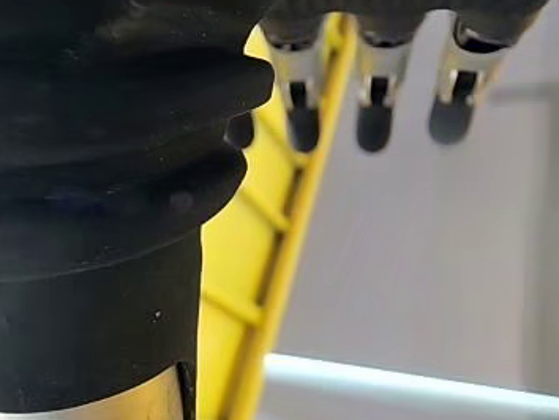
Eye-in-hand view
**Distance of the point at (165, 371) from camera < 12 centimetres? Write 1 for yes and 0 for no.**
1

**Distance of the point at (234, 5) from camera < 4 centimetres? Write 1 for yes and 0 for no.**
0

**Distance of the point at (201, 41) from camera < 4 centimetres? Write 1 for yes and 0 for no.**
0

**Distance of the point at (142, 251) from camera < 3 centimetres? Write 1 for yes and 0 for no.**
0

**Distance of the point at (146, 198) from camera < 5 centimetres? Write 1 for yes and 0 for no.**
0

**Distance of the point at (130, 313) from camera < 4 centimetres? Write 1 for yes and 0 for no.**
0

